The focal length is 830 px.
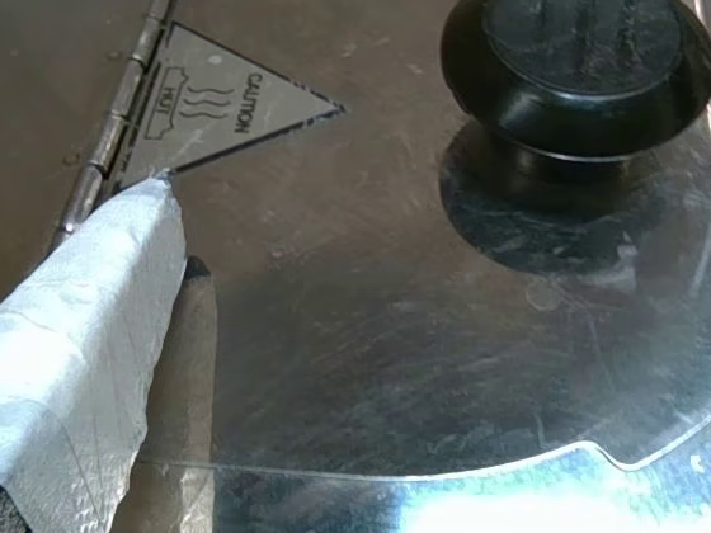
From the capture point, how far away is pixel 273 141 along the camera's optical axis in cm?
15.0

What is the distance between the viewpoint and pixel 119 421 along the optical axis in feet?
0.337

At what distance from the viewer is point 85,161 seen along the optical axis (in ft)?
0.494

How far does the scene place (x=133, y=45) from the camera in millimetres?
166

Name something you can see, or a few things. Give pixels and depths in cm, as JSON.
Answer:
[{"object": "knob", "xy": [579, 56], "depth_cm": 12.4}, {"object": "lid", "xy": [401, 344], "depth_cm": 12.6}, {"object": "caution triangle", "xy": [224, 107], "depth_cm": 15.5}]

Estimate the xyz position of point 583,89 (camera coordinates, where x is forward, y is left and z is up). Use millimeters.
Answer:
(120, -34, 27)

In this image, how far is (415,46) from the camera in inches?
6.32

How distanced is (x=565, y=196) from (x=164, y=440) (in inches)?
2.88

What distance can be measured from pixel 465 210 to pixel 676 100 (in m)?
0.038

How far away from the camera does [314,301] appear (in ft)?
0.432

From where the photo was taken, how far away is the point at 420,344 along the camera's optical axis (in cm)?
12.6

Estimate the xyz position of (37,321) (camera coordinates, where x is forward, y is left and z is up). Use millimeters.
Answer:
(96, 36, -6)

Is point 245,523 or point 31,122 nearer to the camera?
point 245,523

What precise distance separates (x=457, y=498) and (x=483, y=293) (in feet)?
0.105

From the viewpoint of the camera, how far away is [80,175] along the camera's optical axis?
0.489ft

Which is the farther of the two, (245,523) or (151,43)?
(151,43)

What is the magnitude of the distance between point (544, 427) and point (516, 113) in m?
0.047
